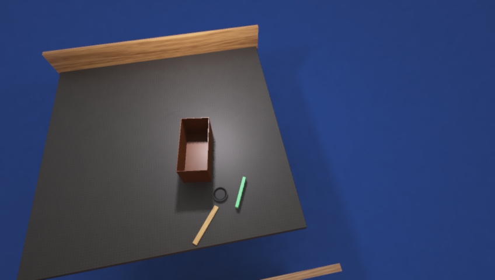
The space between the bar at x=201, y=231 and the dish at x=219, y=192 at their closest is 1.9 centimeters.
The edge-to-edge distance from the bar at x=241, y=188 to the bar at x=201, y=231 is 6.5 centimeters.
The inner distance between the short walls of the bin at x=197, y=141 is 23.1 centimeters.
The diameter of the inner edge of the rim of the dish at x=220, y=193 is 5.2 centimeters.
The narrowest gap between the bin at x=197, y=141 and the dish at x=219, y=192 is 3.7 centimeters.
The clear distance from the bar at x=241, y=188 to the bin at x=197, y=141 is 12.3 centimeters.
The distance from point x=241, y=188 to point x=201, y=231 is 22.2 centimeters.
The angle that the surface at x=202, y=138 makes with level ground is 0 degrees.
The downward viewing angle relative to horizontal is 61 degrees.
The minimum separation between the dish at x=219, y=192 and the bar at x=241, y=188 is 4.3 centimeters.
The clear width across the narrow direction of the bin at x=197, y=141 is 11.1 centimeters.
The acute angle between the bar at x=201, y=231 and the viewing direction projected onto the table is 28 degrees.
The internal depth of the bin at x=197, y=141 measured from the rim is 12.2 centimeters.
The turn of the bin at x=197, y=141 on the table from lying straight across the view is 88 degrees.
